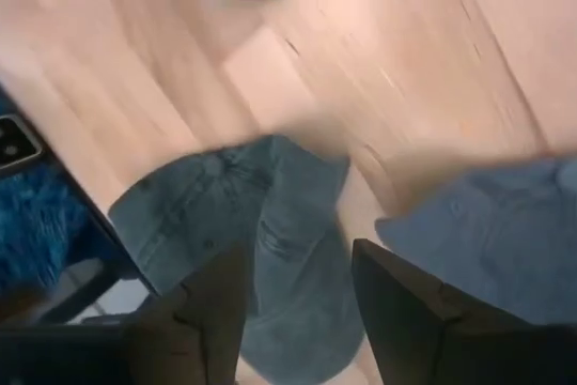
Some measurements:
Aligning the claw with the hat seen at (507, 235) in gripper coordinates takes 10.9 centimetres right and 2.5 centimetres down.
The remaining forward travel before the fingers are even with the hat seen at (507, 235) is 6.0 centimetres.
